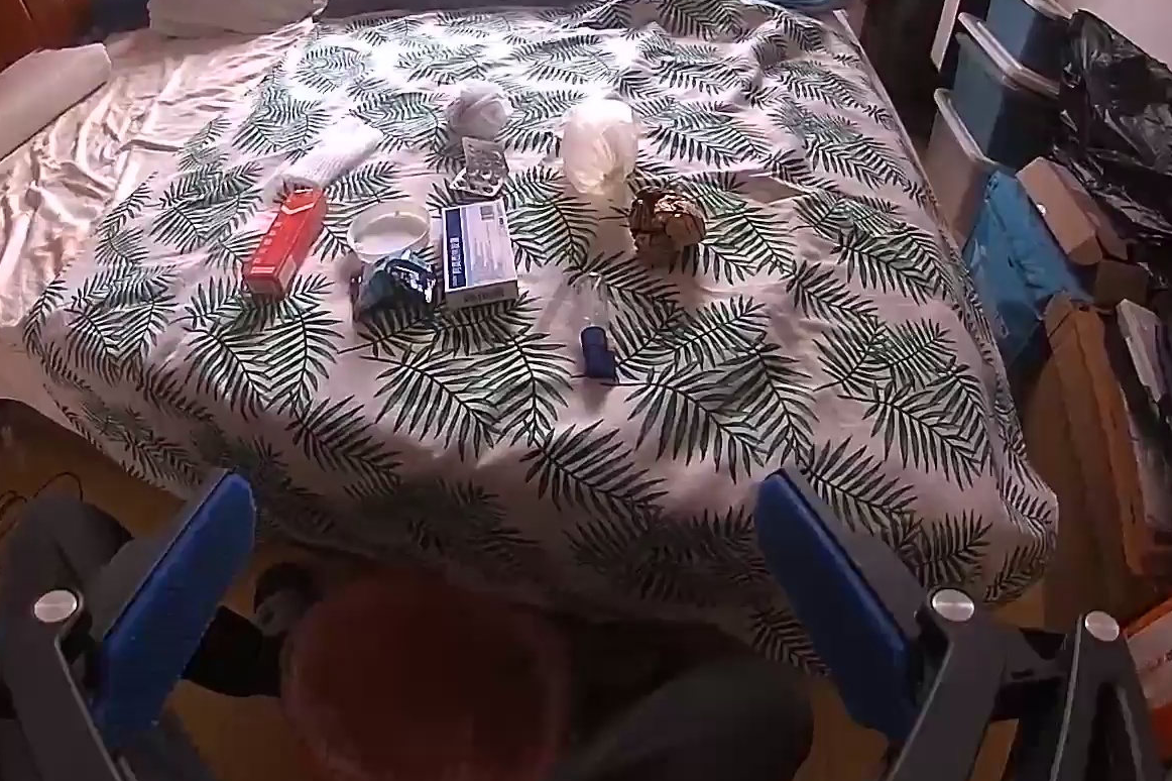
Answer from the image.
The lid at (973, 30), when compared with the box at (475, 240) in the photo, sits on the right.
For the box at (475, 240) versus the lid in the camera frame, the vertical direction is down.
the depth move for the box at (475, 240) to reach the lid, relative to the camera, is farther
